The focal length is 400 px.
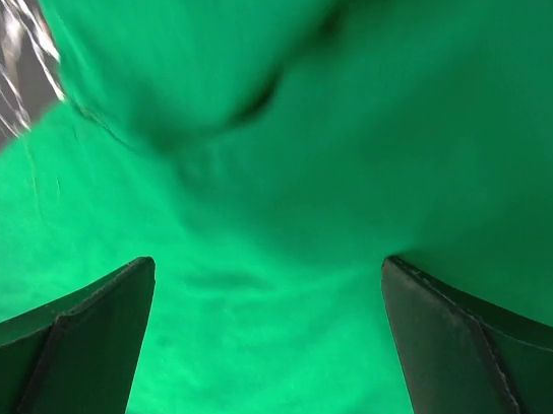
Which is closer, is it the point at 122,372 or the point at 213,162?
the point at 122,372

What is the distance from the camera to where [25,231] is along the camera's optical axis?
0.877 feet

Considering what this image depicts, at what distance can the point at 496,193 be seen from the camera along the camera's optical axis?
0.122m

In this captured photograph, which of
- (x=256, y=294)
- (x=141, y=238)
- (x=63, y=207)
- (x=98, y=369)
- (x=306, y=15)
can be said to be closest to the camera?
(x=98, y=369)

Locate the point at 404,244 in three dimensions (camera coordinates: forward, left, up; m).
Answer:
(0.144, -0.046, -0.013)

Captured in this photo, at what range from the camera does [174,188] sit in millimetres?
177

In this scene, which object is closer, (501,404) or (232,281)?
(501,404)

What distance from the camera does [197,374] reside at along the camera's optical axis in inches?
9.58

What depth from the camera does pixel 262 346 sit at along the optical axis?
0.205m

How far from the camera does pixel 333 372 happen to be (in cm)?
19.0

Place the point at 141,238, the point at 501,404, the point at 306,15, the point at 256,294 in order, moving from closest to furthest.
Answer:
the point at 501,404 → the point at 306,15 → the point at 256,294 → the point at 141,238

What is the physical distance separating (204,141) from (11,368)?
10.9 centimetres

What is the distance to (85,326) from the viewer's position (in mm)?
93

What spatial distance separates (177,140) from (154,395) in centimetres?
20.3

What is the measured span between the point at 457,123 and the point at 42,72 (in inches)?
7.55

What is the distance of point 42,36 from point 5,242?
0.569 feet

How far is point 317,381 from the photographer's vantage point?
0.647 feet

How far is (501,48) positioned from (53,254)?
272 millimetres

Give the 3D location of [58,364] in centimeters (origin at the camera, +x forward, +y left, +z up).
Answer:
(8.1, 4.5, -3.3)

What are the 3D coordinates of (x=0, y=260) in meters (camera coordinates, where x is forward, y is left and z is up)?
(0.305, 0.216, -0.042)

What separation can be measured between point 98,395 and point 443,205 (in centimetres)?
11.6

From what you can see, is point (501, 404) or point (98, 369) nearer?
point (501, 404)

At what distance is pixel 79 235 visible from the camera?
239mm
